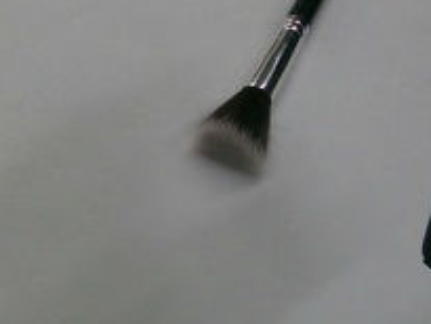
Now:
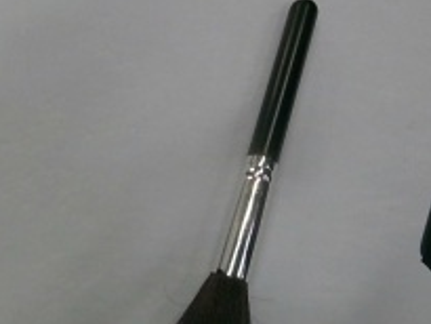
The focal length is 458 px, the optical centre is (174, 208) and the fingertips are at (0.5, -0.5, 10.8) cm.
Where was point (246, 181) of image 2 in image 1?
[283, 31]
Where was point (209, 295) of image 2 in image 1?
[237, 91]
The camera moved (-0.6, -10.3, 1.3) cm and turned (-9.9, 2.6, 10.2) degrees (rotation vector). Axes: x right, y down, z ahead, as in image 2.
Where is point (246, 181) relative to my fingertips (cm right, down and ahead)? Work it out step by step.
Match in image 1: (283, 31)
Lens distortion: small
With the camera's turn undone = (283, 31) rotated by (9.9, -2.6, -10.2) degrees = (227, -82)
Shift in y = -82 - 181 = -263 px
Pixels from centre = -82 - 208 = -290 px
Depth = (focal length * move down - pixels from centre * move ahead) / shift = (458 * (-10.3) - (-290) * 1.3) / (-263) = (-4717.4 - (-377)) / (-263) = -4340.4 / (-263) = 16.5 cm
Right of the camera = (x - centre x) * depth / focal length = (246 - 174) * 16.5 / 458 = 2.6 cm
Down from the camera = (y - centre y) * depth / focal length = (181 - 208) * 16.5 / 458 = -1.0 cm
Offset = (right, down, depth) - fingertips = (2.6, -1.0, 16.5) - (0.5, -0.5, 10.8) = (2.1, -0.5, 5.7) cm
Between the fingers? no
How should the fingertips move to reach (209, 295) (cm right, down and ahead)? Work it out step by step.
Match in image 1: (237, 91)
Lens distortion: small
With the camera's turn undone = (237, 91) rotated by (9.9, -2.6, -10.2) degrees = (189, -5)
Shift in y = -5 - 295 = -300 px
Pixels from centre = -5 - 208 = -213 px
Depth = (focal length * move down - pixels from centre * move ahead) / shift = (458 * (-10.3) - (-213) * 1.3) / (-300) = (-4717.4 - (-276.9)) / (-300) = -4440.5 / (-300) = 14.8 cm
Right of the camera = (x - centre x) * depth / focal length = (209 - 174) * 14.8 / 458 = 1.1 cm
Down from the camera = (y - centre y) * depth / focal length = (295 - 208) * 14.8 / 458 = 2.8 cm
Offset = (right, down, depth) - fingertips = (1.1, 2.8, 14.8) - (0.5, -0.5, 10.8) = (0.6, 3.3, 4.0) cm
Between the fingers? no
